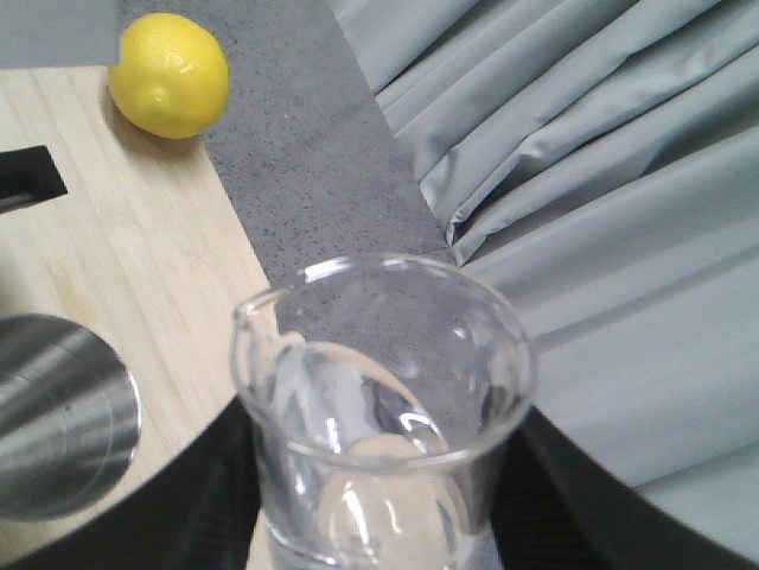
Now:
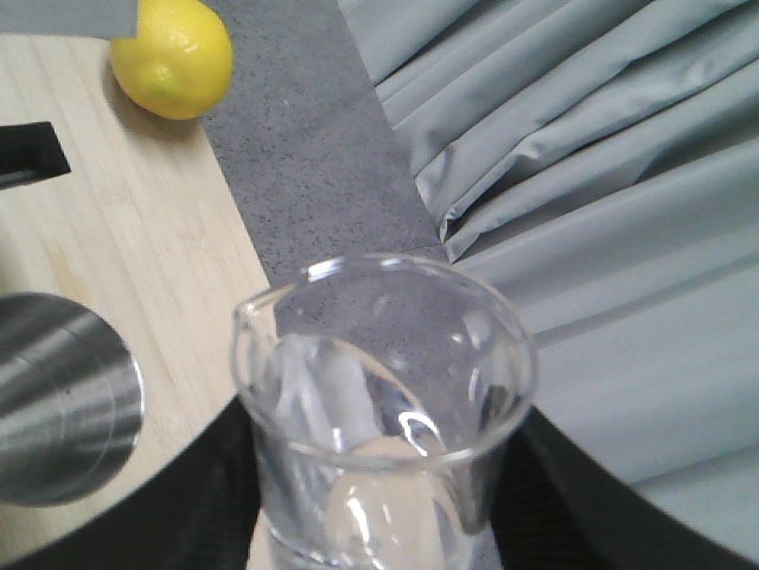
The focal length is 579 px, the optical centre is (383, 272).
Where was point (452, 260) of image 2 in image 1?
[460, 263]
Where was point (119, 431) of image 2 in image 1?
[117, 445]
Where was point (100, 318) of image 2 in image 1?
[94, 334]
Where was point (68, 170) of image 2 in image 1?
[64, 191]
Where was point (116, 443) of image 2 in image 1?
[114, 457]
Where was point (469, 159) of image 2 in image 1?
[472, 162]
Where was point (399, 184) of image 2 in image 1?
[403, 191]
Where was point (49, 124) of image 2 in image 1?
[44, 148]
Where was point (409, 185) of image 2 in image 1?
[414, 191]
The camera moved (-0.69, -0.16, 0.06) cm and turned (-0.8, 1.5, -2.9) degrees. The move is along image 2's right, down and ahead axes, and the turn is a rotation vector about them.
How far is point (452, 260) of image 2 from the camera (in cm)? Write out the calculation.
In image 1: (460, 263)
Lens distortion: small
With the camera's turn undone = (460, 263) rotated by (0.8, -1.5, 2.9) degrees = (445, 258)
Disparity in x = 445 − 452 = -7 px, too small to triangulate
Estimated depth ≈ 67.4 cm
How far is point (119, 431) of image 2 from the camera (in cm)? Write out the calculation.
In image 1: (117, 445)
Lens distortion: small
With the camera's turn undone = (117, 445) rotated by (0.8, -1.5, 2.9) degrees = (91, 424)
Disparity in x = 91 − 119 = -28 px
Pixels from centre = 91 − 383 = -292 px
Depth = (focal length × move right − pixels from centre × move ahead) / disparity = (579 × (-0.69) − (-292) × 0.06) / (-28) = (-399.51 − (-17.52)) / (-28) = -381.99 / (-28) = 13.6 cm
